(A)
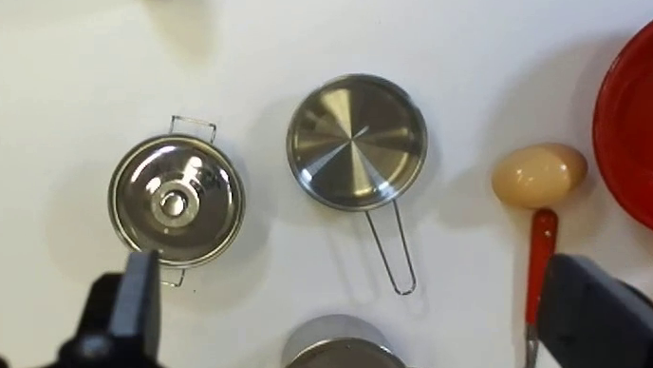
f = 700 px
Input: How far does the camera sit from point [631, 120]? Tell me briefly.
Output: It's about 53.3 cm away.
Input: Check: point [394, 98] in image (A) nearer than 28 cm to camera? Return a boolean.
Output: False
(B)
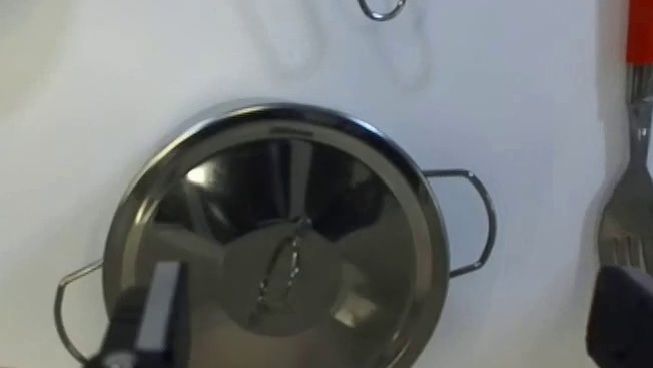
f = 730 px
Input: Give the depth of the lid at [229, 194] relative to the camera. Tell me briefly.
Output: It's about 21.8 cm away.
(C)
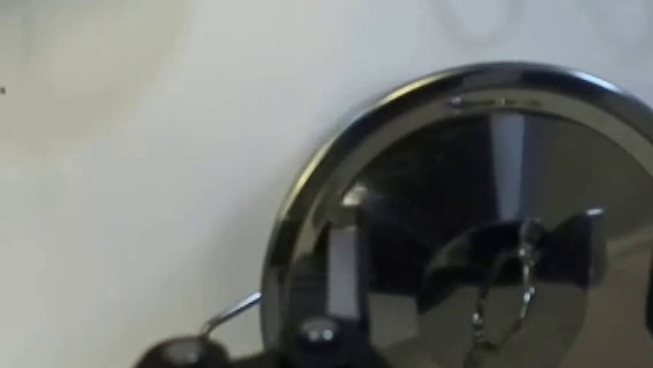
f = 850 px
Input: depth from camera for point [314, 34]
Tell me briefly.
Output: Its depth is about 23.2 cm.
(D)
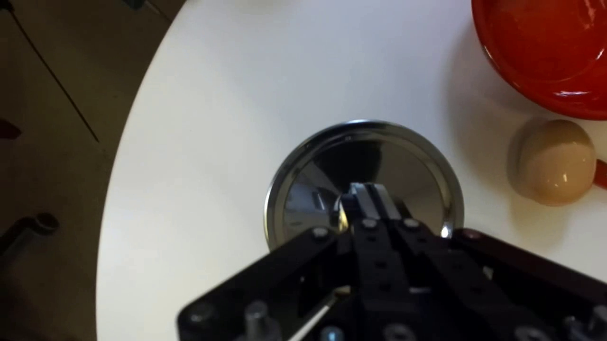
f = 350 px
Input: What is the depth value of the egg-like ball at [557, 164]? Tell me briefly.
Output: That's 23.1 cm.
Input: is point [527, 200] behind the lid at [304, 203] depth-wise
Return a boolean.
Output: True
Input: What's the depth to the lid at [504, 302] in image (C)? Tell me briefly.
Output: Approximately 18.5 cm.
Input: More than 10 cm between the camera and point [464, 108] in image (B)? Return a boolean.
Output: True
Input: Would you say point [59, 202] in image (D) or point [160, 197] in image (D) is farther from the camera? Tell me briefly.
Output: Point [59, 202] in image (D), I'd say.
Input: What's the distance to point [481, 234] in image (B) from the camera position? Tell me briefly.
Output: Estimated at 28.9 cm.
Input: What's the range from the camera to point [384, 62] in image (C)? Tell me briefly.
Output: Depth: 23.3 cm.
